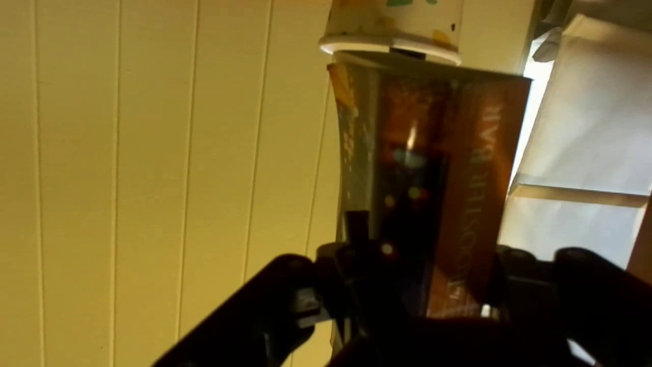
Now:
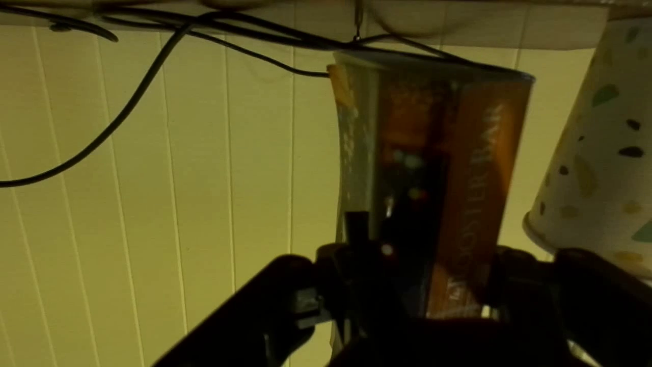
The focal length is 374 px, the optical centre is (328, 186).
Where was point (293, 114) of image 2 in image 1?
[121, 21]
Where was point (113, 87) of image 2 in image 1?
out of view
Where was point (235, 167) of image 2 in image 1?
[45, 78]
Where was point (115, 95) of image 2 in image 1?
out of view
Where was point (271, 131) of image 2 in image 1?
[93, 38]
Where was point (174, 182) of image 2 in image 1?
out of view
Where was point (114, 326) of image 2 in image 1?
out of view
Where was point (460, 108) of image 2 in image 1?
on the gripper
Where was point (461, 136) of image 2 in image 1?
on the gripper
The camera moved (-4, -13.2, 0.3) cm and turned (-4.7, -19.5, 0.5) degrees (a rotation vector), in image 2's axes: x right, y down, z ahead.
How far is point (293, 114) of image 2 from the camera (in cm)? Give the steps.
Same point in image 1: (121, 21)
Lens distortion: small
Corrected for the turn = (121, 21) rotated by (4.7, 19.5, -0.5) degrees = (260, 6)
Parallax in y = 6 - 114 = -108 px
Pixels from centre = 6 - 186 = -180 px
Depth = (focal length · move down - pixels from centre · move ahead) / parallax = (374 · (-13.2) - (-180) · 0.3) / (-108) = (-4936.8 - (-54)) / (-108) = -4882.8 / (-108) = 45.2 cm
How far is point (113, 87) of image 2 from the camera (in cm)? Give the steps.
Same point in image 1: out of view, so can't triangulate
Estimated depth ≈ 47.1 cm
